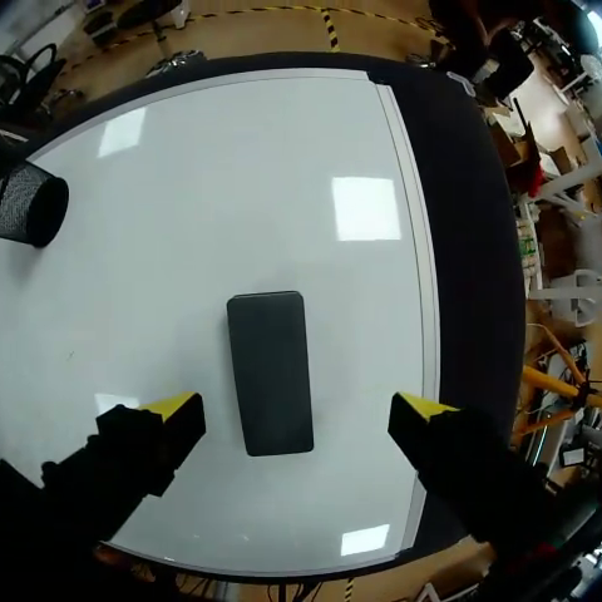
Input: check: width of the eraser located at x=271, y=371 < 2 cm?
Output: Nope
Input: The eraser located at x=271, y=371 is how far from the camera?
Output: Measured from the camera, the eraser located at x=271, y=371 is 15.8 cm away.
